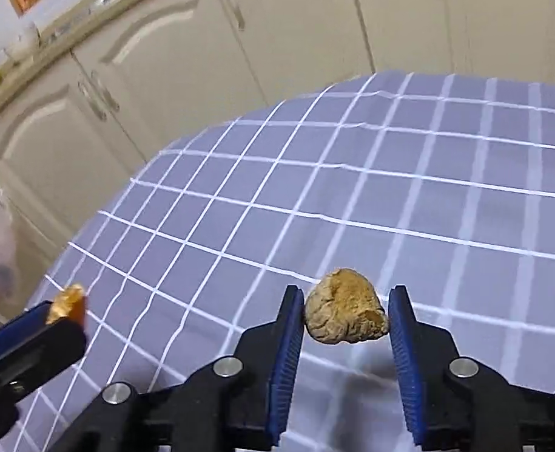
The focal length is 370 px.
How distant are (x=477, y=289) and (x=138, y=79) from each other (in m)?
1.025

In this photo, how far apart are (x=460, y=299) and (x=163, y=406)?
0.441 feet

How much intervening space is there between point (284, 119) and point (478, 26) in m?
0.751

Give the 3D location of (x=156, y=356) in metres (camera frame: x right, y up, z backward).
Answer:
(-0.072, -0.075, -0.202)

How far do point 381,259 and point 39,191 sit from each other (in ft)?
3.706

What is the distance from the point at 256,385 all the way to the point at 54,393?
0.733 ft

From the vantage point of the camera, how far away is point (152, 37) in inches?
35.13

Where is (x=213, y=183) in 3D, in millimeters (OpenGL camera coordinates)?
(-47, 31, -272)

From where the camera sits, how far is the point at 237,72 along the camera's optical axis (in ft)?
3.523

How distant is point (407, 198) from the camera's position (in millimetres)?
198

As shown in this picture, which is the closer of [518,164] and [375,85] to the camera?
[518,164]

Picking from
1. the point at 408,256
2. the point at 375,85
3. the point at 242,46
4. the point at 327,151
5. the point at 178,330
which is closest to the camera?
the point at 408,256

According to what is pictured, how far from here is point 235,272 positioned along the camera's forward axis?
0.215m

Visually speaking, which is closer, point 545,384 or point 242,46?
point 545,384

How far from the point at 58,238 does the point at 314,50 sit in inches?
41.47

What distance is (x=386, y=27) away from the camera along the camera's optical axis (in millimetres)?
1038

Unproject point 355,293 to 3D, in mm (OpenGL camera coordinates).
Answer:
(26, -23, -124)

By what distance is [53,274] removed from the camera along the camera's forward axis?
0.961 feet

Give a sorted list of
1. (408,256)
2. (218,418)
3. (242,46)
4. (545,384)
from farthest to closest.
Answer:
(242,46) → (408,256) → (545,384) → (218,418)

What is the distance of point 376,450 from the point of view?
131mm

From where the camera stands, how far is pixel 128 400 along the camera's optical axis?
7.2 centimetres

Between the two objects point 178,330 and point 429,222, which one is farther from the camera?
point 178,330

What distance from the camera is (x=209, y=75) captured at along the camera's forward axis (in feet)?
3.400
